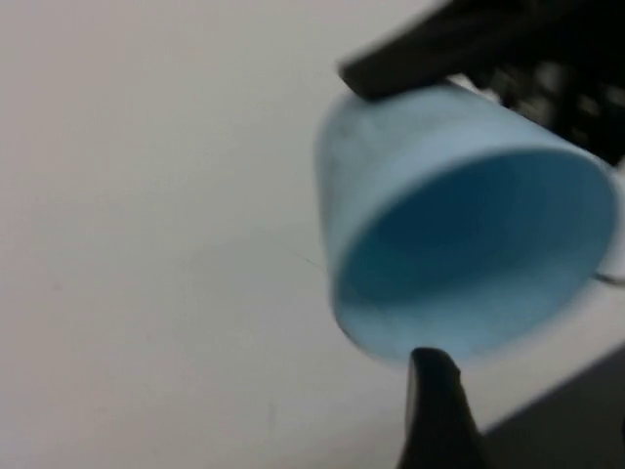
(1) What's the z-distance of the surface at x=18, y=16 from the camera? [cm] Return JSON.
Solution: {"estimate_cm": 43.9}
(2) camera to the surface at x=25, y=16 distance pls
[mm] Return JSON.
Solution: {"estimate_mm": 443}
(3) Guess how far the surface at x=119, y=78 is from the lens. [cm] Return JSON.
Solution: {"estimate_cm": 48.0}
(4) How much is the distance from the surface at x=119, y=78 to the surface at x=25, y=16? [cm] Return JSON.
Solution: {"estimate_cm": 7.7}
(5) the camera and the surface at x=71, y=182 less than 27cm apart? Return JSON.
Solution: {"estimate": false}
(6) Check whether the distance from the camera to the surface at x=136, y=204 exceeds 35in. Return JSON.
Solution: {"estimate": false}
